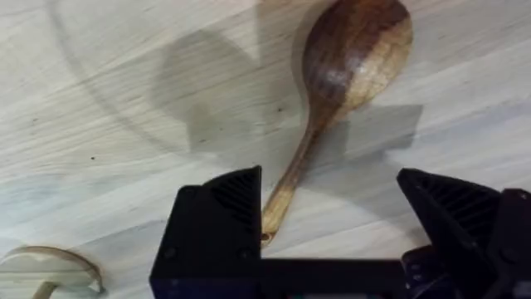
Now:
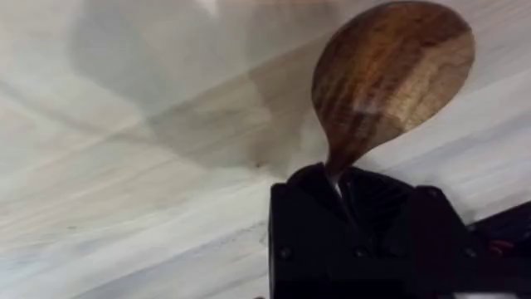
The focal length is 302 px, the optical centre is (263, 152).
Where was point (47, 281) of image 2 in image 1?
[64, 220]
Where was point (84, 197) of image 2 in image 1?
[107, 124]
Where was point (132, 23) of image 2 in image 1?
out of view
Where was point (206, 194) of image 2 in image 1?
[225, 138]
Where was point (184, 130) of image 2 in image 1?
[209, 58]
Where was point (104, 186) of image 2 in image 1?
[127, 114]
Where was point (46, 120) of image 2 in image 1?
[81, 31]
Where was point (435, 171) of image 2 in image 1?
[476, 143]
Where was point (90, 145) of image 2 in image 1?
[118, 64]
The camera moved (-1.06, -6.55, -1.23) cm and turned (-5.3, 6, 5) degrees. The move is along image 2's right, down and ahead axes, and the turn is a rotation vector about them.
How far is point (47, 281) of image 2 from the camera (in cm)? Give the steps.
Same point in image 1: (64, 220)
Lens distortion: small
With the camera's turn undone = (64, 220) rotated by (5.3, -6, -5) degrees = (26, 215)
Shift in y = 215 - 281 = -66 px
Pixels from centre = 215 - 152 = 63 px
Depth = (focal length * move down - pixels from centre * move ahead) / shift = (302 * (-6.55) - 63 * (-1.23)) / (-66) = (-1978.1 - (-77.49)) / (-66) = -1900.61 / (-66) = 28.8 cm
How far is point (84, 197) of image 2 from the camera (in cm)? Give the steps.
Same point in image 1: (107, 124)
Lens distortion: small
With the camera's turn undone = (107, 124) rotated by (5.3, -6, -5) degrees = (59, 109)
Shift in y = 109 - 197 = -88 px
Pixels from centre = 109 - 152 = -43 px
Depth = (focal length * move down - pixels from centre * move ahead) / shift = (302 * (-6.55) - (-43) * (-1.23)) / (-88) = (-1978.1 - 52.89) / (-88) = -2030.99 / (-88) = 23.1 cm
